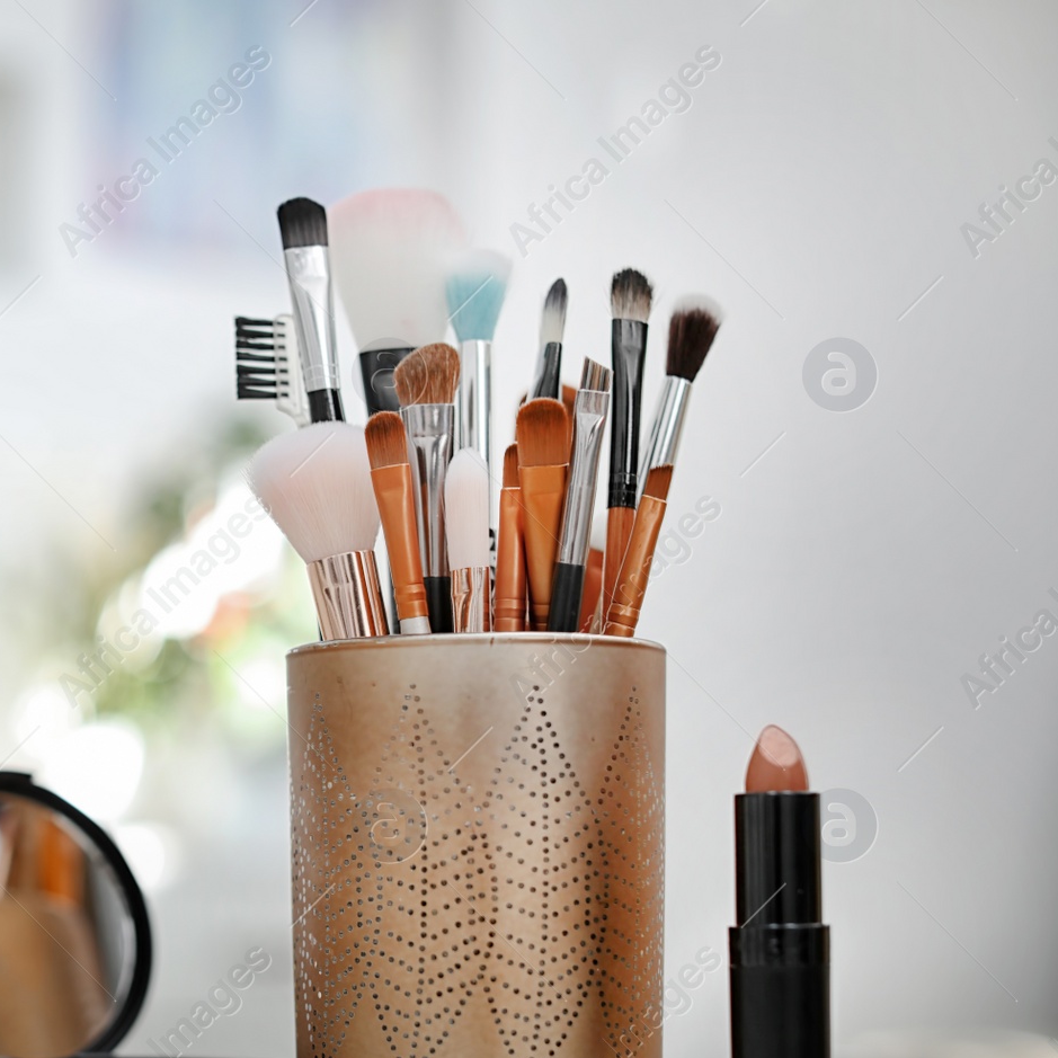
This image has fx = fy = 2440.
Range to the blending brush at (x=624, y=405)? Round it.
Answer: 0.50 m
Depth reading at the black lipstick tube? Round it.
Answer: 0.47 m
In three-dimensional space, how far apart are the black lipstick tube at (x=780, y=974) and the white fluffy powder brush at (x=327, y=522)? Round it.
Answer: 0.13 m
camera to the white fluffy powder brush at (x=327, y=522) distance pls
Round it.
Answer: 0.50 m
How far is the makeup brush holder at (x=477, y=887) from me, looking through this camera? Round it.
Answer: 0.48 m
